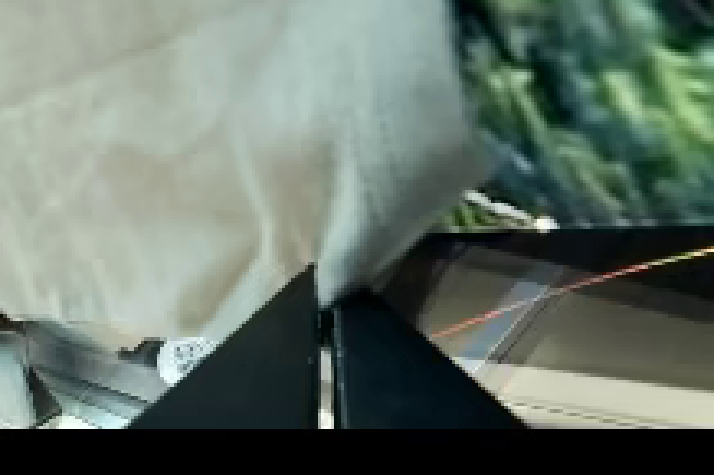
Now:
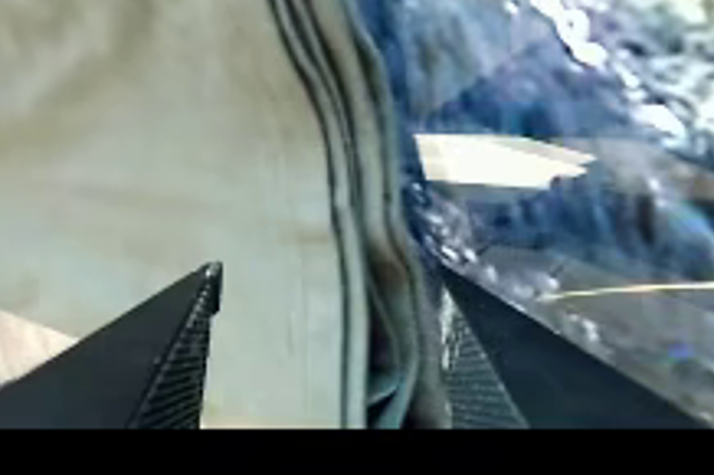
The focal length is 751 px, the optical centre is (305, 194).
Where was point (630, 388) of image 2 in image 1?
on the gripper
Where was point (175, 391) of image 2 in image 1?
on the gripper
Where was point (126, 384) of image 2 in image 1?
on the gripper
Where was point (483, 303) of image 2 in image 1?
on the gripper
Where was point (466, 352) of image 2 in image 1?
on the gripper
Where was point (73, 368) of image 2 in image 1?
on the gripper
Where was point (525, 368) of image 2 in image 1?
on the gripper
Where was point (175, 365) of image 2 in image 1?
on the gripper
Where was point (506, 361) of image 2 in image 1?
on the gripper
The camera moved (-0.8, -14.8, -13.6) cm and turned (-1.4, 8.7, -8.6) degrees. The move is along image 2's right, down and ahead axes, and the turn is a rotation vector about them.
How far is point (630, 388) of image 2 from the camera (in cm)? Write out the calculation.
Match in image 1: it moves with the camera, so can't triangulate
Estimated depth ≈ 10.9 cm
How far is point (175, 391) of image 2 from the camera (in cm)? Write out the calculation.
Match in image 1: it moves with the camera, so can't triangulate
Estimated depth ≈ 13.4 cm
